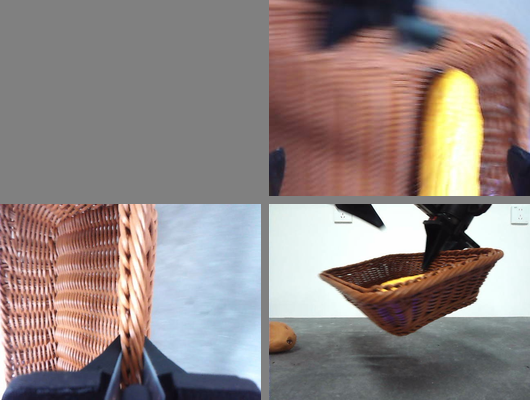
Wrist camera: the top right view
<question>How far away is the corn at pixel <450, 156> from the hand's fingertips? I need it in inches.</question>
<answer>5.6</answer>
